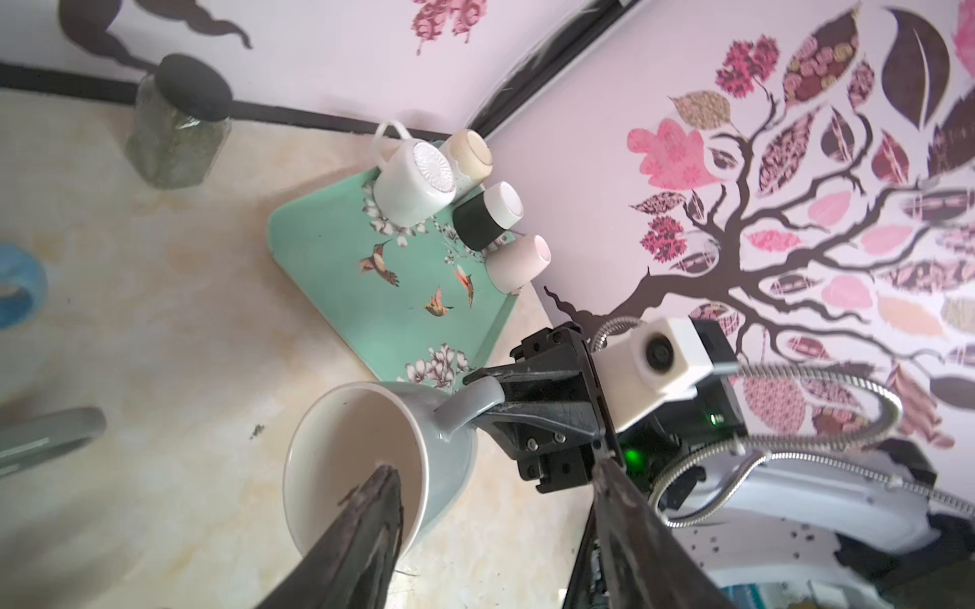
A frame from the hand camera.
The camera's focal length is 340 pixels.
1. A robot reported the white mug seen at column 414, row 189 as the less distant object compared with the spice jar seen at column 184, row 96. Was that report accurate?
no
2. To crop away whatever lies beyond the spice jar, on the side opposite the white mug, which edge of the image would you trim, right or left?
left
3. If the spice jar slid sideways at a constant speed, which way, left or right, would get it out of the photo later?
right
